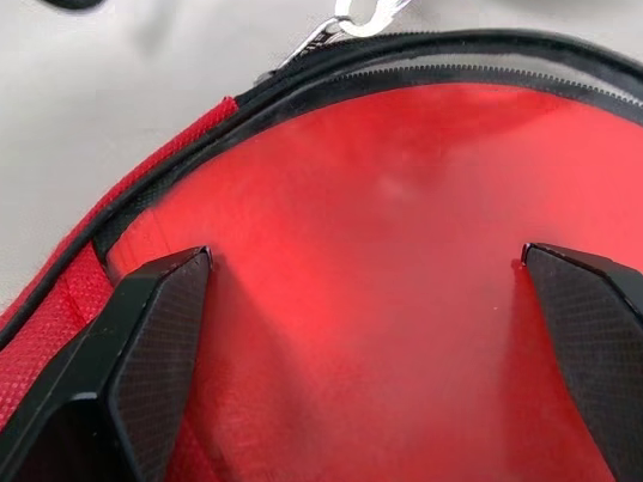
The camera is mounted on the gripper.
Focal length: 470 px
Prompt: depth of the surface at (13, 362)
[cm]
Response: 8.9 cm

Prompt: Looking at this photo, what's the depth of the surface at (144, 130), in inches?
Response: 5.3 in

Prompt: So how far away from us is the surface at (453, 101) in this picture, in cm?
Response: 11.7 cm

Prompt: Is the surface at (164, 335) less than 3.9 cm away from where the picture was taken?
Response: no

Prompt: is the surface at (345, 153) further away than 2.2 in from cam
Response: yes

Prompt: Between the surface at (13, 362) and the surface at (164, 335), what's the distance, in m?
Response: 0.037 m

